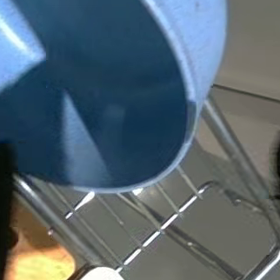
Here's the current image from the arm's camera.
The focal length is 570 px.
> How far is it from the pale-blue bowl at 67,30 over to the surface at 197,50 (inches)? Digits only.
3.5
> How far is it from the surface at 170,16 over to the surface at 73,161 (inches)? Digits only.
3.6
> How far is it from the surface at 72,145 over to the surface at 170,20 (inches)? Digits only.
3.6
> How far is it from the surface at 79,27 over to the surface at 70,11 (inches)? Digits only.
0.3
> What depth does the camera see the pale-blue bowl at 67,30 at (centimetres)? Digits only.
22.6
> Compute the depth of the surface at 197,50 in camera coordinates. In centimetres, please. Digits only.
15.1
